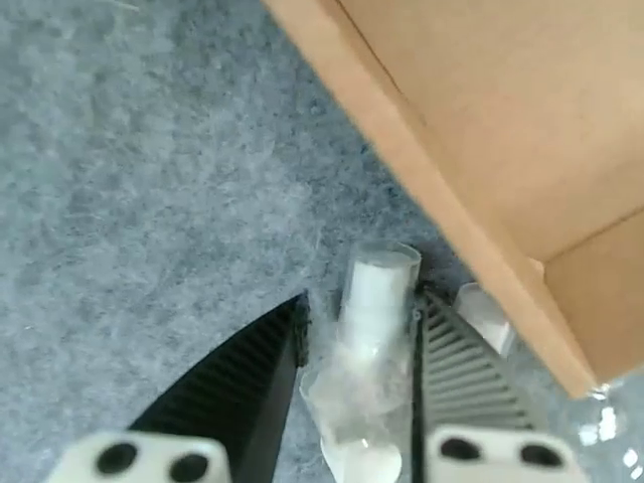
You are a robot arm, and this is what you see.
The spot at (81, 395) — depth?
0.154 m
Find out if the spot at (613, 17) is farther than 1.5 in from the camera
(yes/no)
yes
